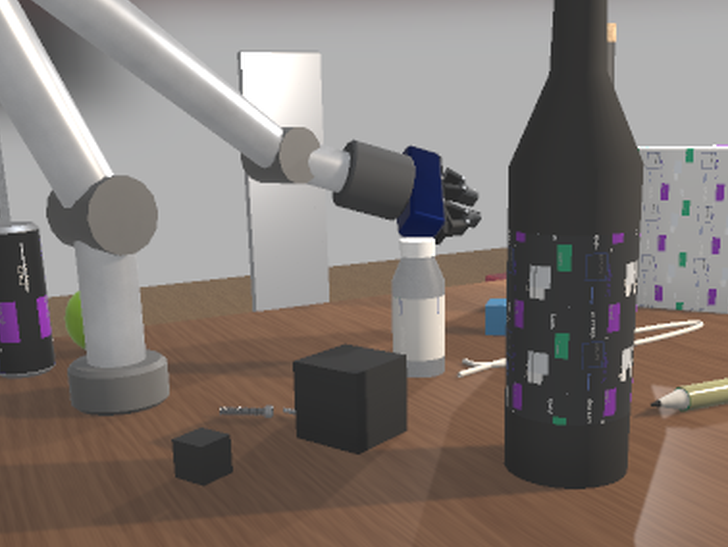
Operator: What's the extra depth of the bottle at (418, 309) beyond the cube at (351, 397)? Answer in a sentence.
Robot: It's 16.3 cm deeper.
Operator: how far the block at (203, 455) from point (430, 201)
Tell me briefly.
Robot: Approximately 50.0 cm.
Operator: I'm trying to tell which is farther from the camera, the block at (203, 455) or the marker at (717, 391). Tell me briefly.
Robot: Looks like the marker.
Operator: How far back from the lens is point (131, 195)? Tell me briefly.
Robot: About 65.2 cm.
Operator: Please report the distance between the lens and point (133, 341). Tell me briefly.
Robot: 67.4 cm or so.
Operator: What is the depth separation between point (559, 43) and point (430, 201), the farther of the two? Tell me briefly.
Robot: Approximately 46.1 cm.
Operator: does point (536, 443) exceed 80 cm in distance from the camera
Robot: No
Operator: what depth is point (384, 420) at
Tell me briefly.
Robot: About 58.9 cm from the camera.
